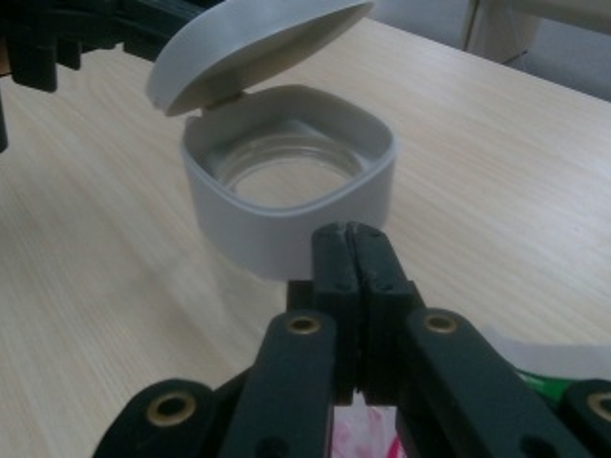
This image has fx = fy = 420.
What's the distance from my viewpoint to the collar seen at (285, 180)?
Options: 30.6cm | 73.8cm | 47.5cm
30.6cm
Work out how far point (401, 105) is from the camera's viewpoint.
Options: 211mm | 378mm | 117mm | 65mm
378mm
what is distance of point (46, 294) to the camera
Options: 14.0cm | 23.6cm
23.6cm
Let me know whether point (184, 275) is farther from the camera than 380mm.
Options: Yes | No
No
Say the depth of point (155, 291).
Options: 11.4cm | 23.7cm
23.7cm
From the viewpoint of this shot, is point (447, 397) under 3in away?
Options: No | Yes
Yes
